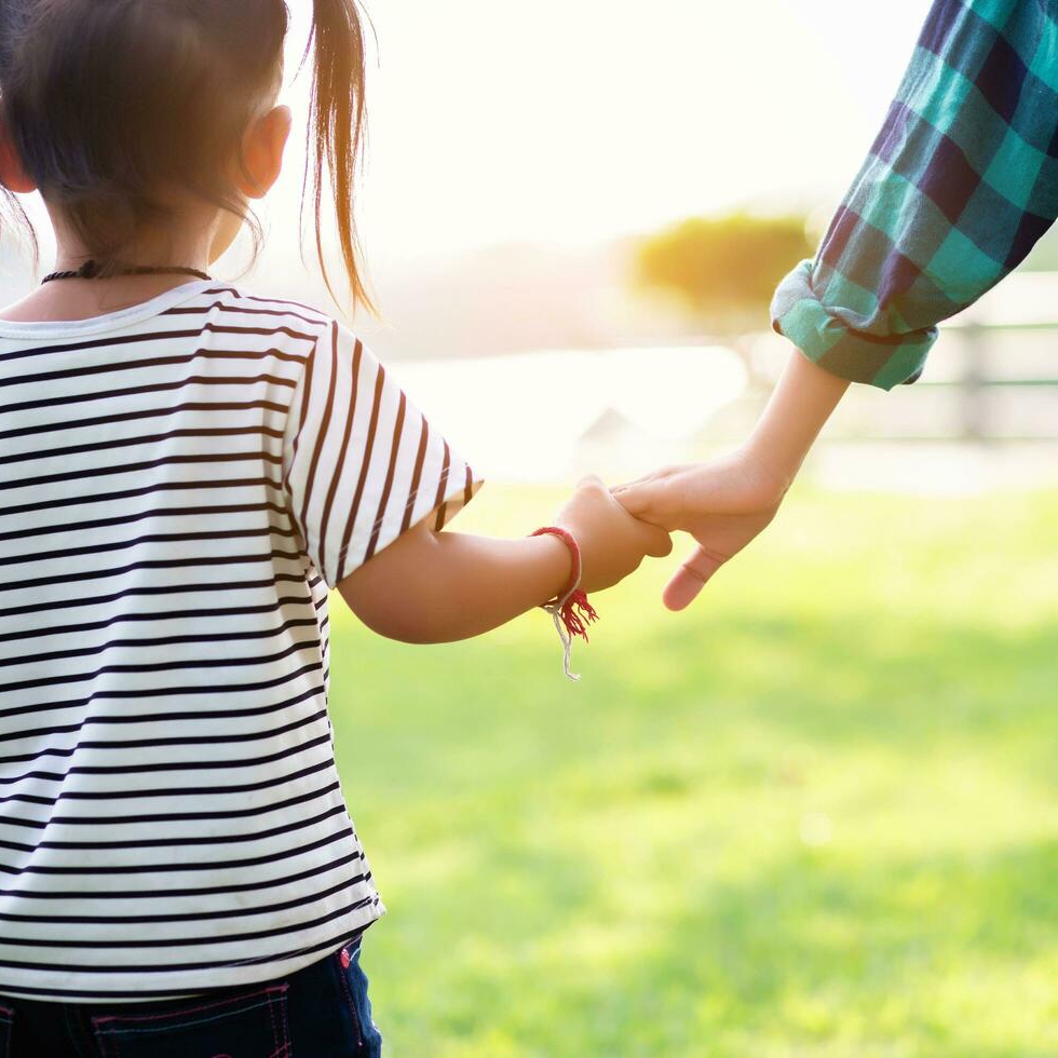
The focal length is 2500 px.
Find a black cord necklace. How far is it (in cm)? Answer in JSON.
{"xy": [125, 271], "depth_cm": 139.3}
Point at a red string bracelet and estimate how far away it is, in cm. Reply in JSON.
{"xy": [569, 601], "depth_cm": 149.8}
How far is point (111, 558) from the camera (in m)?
1.36
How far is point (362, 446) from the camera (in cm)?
136.8
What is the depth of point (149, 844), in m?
1.35
